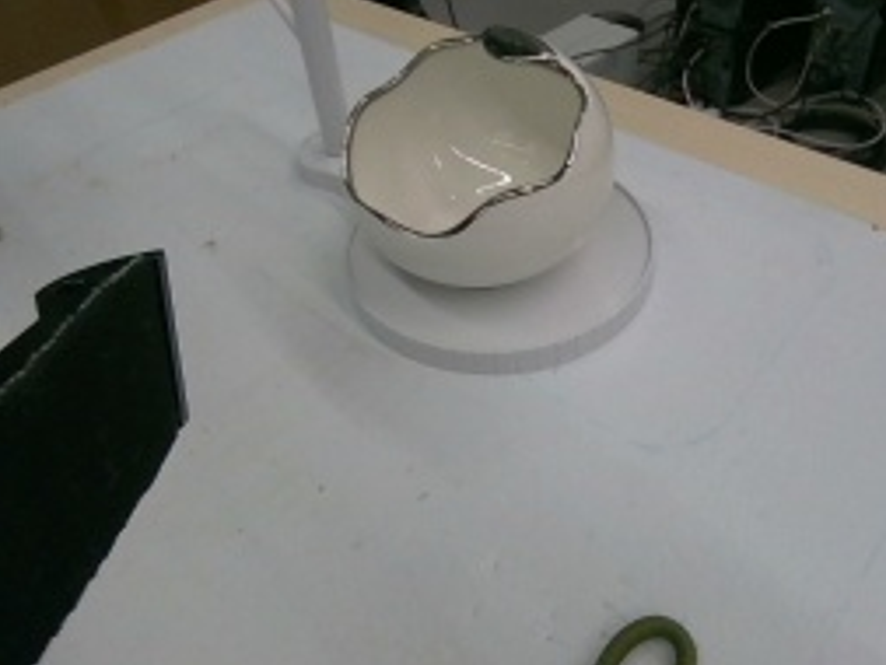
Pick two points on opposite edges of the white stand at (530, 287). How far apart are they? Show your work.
Physical size ≈ 15.0 cm
Edges: (365, 318), (654, 264)
Size in the image = √((654 − 365)² + (318 − 264)²) = 294 px
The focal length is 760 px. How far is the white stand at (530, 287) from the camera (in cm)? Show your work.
Distance from the camera = focal length × physical size / size in the image = 760 × 15.0 / 294 = 38.8 cm
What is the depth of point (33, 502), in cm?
6.3
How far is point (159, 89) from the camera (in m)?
0.628
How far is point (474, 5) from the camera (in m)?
2.278
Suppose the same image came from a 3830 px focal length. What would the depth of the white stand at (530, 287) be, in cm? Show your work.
Distance from the camera = focal length × physical size / size in the image = 3830 × 15.0 / 294 = 195.4 cm
